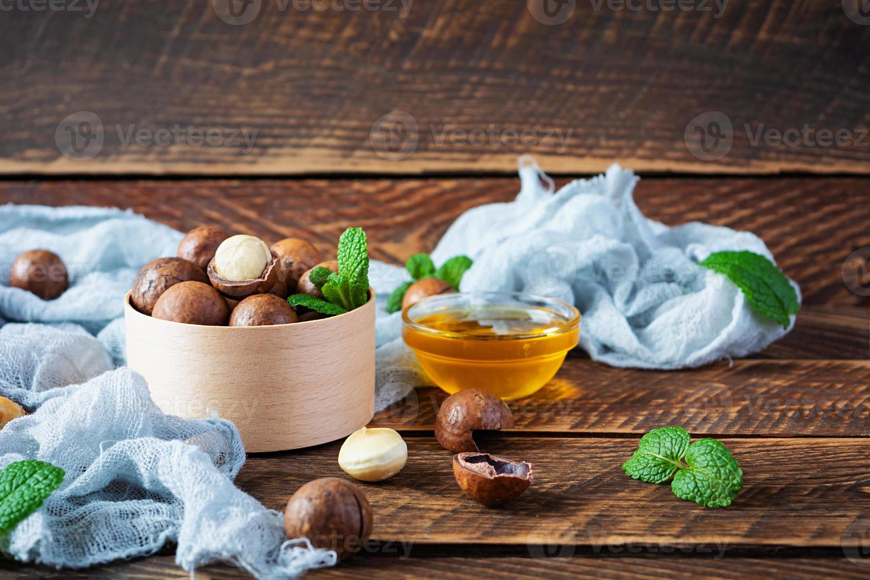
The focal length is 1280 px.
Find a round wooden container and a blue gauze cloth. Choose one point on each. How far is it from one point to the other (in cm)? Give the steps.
Round wooden container: at (262, 374), depth ≈ 43.1 cm
Blue gauze cloth: at (596, 275), depth ≈ 57.1 cm
Offset across the image ≈ 13.5 cm
Depth offset = 57.1 − 43.1 = 14.0 cm
Straight-line distance = √(offset across the image² + depth offset²) = √(13.5² + 14.0²) = 19.4 cm
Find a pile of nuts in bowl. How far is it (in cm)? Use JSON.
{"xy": [231, 280], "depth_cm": 44.9}
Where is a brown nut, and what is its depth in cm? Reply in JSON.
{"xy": [329, 516], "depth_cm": 37.5}
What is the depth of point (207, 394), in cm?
43.3
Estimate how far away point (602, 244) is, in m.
0.564
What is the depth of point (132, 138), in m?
0.664
